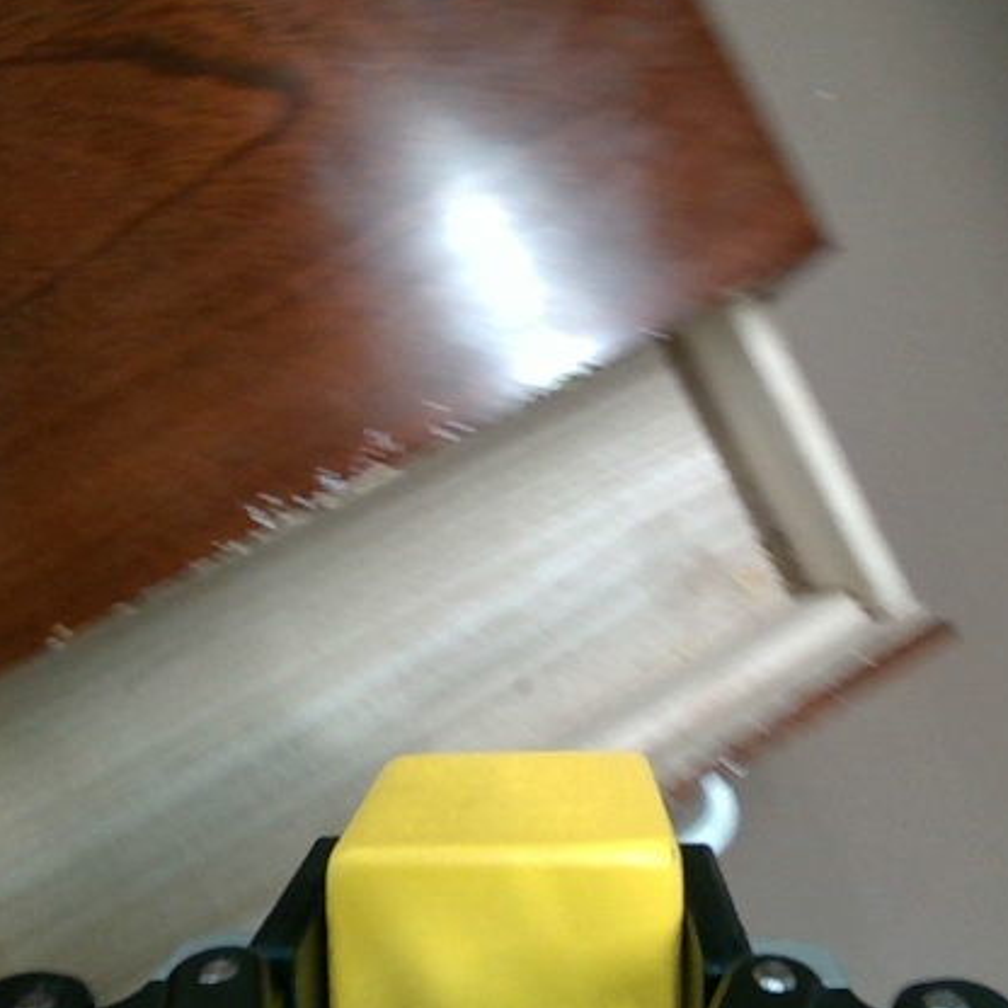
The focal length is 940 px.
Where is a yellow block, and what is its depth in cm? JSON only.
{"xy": [505, 885], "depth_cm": 13.1}
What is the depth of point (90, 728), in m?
0.310
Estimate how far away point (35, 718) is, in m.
0.307
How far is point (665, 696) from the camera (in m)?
0.318
